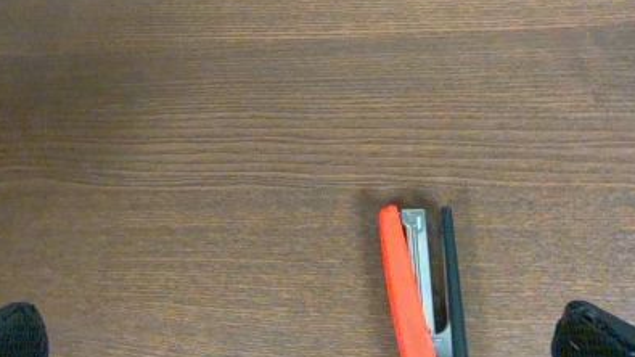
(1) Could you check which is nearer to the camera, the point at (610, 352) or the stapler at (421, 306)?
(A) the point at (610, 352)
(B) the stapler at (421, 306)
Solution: A
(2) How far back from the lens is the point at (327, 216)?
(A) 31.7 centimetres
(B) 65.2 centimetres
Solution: A
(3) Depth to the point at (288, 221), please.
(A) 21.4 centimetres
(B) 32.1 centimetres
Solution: B
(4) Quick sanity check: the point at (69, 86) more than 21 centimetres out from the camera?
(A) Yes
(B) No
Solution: A
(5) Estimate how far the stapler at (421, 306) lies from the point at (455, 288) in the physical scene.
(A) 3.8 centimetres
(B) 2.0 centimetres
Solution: B
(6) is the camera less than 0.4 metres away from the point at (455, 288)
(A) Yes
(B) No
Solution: A
